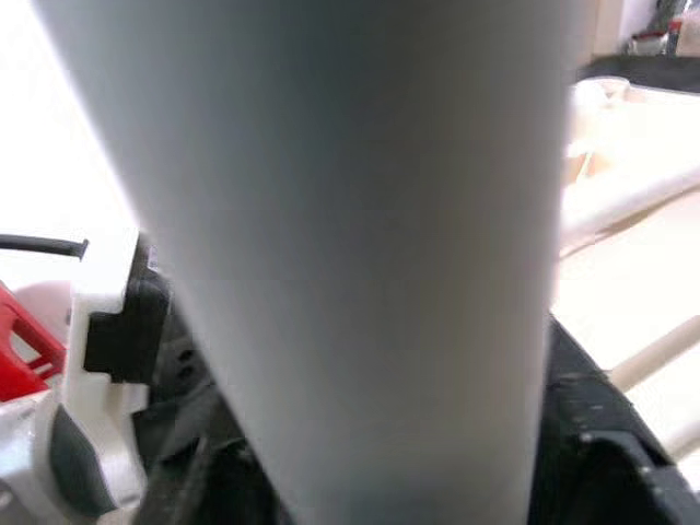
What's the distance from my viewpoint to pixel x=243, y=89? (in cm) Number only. 4.2
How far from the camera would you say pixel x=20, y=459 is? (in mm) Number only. 141
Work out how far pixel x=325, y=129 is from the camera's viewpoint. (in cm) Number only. 4.2
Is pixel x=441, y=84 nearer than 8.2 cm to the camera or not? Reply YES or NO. YES
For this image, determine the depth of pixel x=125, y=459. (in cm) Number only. 13.4
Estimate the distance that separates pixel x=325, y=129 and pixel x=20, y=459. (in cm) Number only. 16.1
